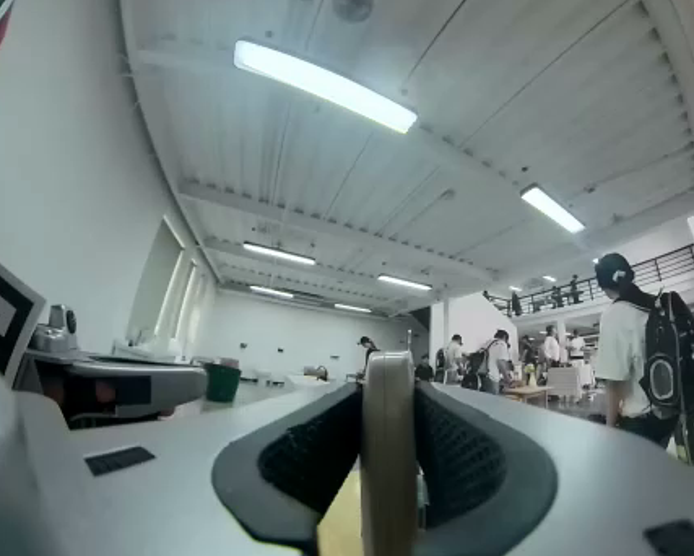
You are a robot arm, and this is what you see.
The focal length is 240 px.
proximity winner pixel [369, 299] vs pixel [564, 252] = pixel [564, 252]
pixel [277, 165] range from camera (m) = 2.69
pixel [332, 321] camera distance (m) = 6.10
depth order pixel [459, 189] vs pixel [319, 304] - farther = pixel [319, 304]
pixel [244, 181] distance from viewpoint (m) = 3.04
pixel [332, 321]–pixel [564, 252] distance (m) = 5.15
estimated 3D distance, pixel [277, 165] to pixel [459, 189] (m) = 2.14
